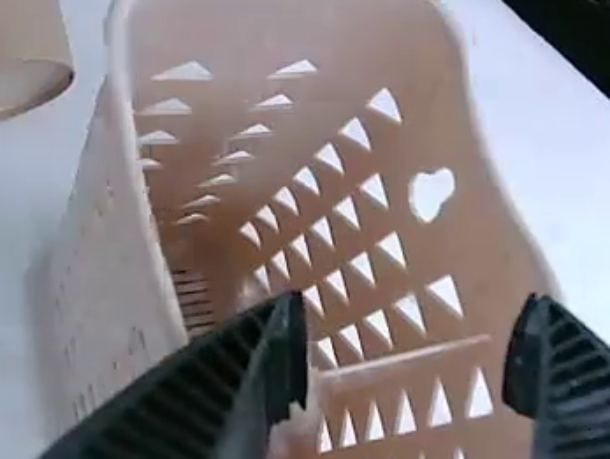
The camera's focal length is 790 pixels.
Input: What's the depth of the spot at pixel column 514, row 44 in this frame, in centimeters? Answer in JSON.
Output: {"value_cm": 38.6}
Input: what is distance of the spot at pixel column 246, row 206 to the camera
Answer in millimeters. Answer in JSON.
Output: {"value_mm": 271}
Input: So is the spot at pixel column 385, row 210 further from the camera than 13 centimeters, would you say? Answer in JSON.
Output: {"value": true}
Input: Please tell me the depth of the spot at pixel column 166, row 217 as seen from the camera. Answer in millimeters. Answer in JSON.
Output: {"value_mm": 264}
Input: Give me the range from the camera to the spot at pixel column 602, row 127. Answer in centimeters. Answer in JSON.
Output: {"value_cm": 38.7}
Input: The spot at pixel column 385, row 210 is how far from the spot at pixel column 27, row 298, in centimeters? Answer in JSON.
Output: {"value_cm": 14.6}
